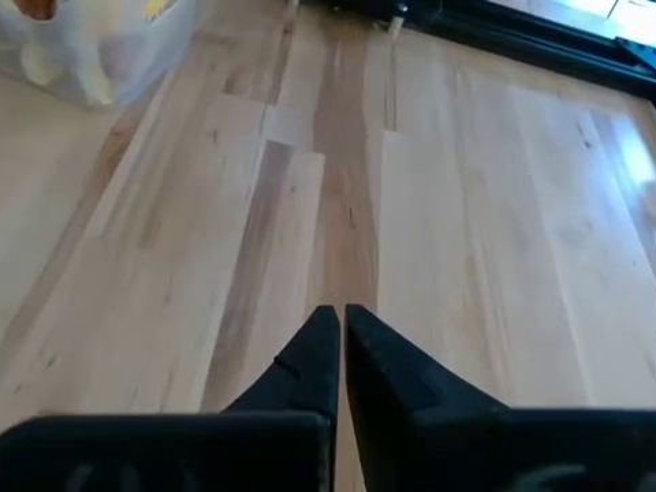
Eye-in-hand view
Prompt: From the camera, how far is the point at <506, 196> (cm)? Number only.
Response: 35.9

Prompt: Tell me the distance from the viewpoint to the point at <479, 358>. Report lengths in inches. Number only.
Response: 10.6

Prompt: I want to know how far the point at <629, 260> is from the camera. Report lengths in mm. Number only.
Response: 354

